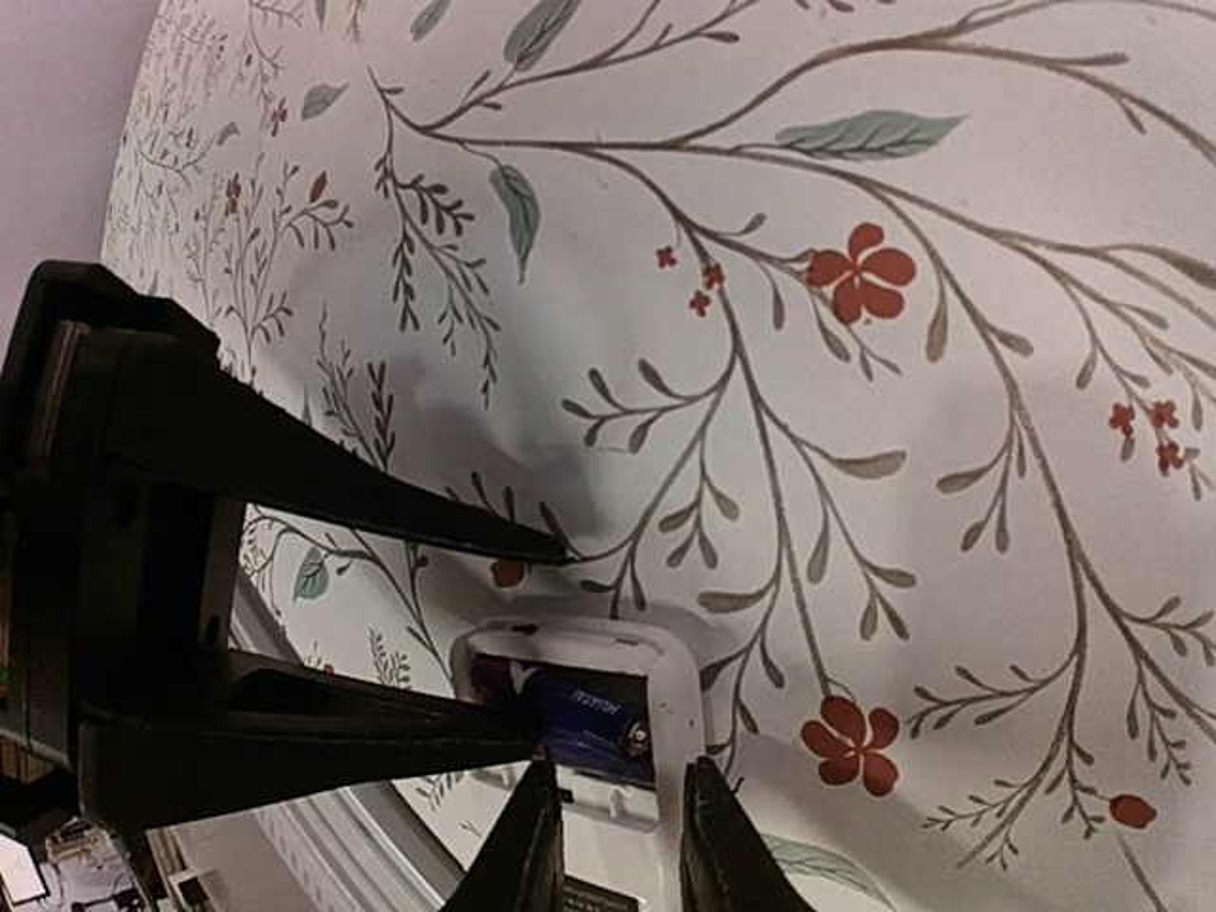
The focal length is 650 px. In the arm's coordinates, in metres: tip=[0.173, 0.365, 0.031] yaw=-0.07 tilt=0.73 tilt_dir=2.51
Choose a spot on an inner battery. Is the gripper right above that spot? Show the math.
Inner battery: pixel (593, 717)
Where the gripper would land: (680, 739)
Error right in the image ≈ -0.010 m
Error up in the image ≈ 0.006 m
Image right, in the arm's axes = (cos(yaw), sin(yaw)) = (cos(-0.07), sin(-0.07)) = (0.998, -0.070)
Image up, in the arm's axes = (-sin(yaw), cos(yaw)) = (0.070, 0.998)
Move = error right * image right + error up * image up = -0.010 * (0.998, -0.070) + 0.006 * (0.070, 0.998) = (-0.010, 0.007) m
Goal = tip + move = (0.173, 0.365) + (-0.010, 0.007) = (0.163, 0.372) m
Length of the move = sqrt((-0.010)^2 + 0.007^2) = 0.012 m
Lined up (within 0.02 m)? 0.012 < 0.02, so yes
